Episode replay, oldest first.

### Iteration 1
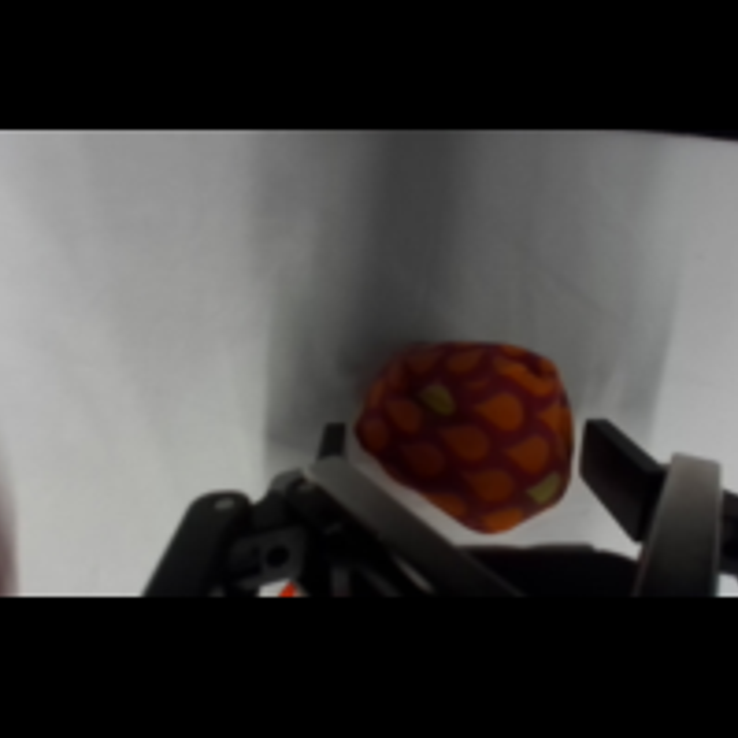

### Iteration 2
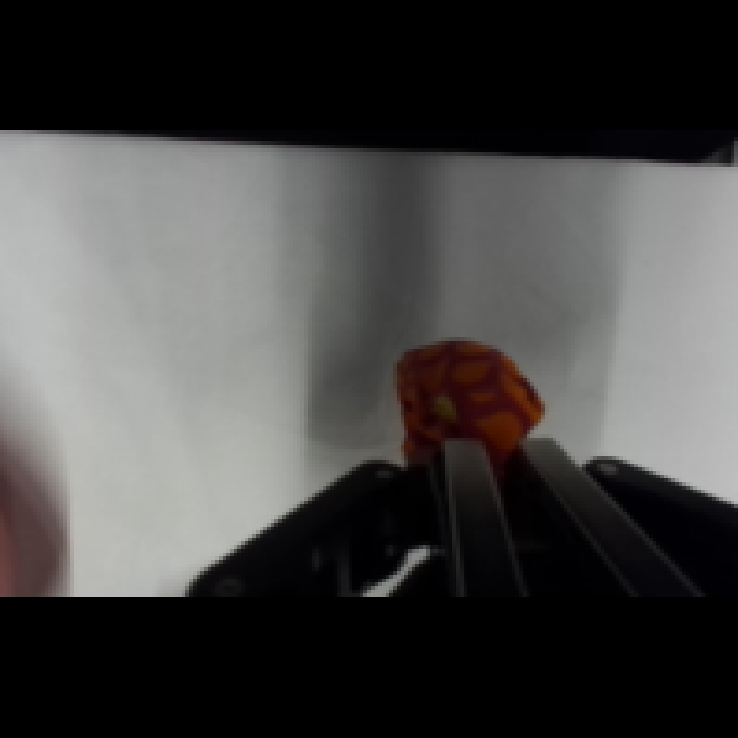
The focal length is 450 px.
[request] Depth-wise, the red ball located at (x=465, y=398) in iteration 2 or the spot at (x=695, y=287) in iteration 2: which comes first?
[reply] Looks like the red ball located at (x=465, y=398) in iteration 2.
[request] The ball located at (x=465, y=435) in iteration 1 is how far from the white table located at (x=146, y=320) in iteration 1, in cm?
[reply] Somewhere around 12.2 centimeters.
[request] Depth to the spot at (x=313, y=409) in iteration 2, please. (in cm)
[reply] Looks like 20.3 centimeters.
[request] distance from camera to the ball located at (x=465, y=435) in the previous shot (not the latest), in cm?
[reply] That's 12.8 centimeters.
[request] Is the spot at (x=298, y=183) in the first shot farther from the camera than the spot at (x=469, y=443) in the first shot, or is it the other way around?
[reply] That would be the spot at (x=298, y=183) in the first shot.
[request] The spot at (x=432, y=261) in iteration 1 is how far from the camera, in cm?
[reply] Depth: 16.7 centimeters.
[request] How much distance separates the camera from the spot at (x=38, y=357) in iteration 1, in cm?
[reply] I'd estimate 16.7 centimeters.
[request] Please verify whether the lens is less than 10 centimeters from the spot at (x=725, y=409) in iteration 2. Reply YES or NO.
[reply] NO.
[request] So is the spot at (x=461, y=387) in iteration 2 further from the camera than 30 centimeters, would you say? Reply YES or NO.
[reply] NO.
